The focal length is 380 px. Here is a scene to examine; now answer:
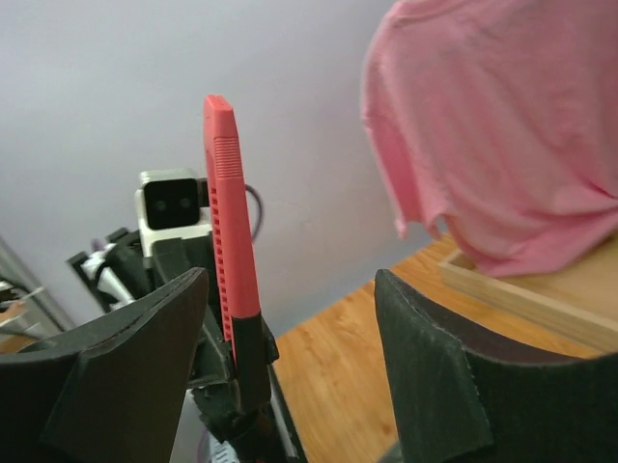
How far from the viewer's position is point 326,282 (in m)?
0.876

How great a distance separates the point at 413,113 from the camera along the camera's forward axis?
1.657ft

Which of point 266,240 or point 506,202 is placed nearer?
point 506,202

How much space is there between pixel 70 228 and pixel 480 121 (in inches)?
29.00

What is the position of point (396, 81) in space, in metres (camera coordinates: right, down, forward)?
(0.118, -0.193, 0.489)

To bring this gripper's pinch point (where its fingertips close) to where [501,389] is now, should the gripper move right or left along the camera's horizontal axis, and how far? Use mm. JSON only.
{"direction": "right", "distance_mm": 35}

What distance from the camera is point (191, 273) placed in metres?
0.137

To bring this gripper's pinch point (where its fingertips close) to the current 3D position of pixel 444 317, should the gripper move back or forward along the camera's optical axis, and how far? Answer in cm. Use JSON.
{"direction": "back", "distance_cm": 5.5}

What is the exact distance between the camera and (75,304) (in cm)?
74.0

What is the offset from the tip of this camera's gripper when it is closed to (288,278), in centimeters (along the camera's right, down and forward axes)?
(-3.4, 9.2, 69.9)

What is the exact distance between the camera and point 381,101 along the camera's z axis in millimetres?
509

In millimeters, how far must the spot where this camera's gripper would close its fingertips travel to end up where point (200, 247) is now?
143

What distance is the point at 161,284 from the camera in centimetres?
24.7

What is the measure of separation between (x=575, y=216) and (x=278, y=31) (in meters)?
0.616

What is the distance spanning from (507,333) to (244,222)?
0.519 meters

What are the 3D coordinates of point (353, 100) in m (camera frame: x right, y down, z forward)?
(0.101, -0.271, 0.793)

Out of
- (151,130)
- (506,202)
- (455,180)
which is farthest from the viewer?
(151,130)

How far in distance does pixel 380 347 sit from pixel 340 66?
55.6 cm

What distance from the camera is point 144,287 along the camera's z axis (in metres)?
0.313

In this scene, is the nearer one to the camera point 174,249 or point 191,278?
point 191,278

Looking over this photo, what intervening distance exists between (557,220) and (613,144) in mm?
134

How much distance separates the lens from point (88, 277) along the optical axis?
1.681 ft

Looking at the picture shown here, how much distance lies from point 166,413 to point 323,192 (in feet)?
2.400

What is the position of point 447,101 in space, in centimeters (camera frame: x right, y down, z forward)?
(19.8, -17.8, 52.3)

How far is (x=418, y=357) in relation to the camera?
94 millimetres

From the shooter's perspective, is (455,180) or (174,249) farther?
(455,180)

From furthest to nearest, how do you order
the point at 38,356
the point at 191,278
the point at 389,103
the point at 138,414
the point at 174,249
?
the point at 389,103 > the point at 174,249 > the point at 191,278 > the point at 138,414 > the point at 38,356
